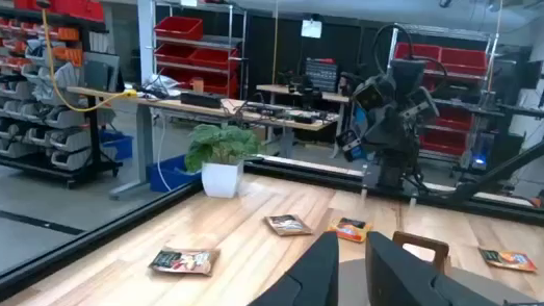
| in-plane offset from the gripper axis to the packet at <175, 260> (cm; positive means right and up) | -19.4, -16.9 |
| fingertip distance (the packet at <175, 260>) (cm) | 37.0 |
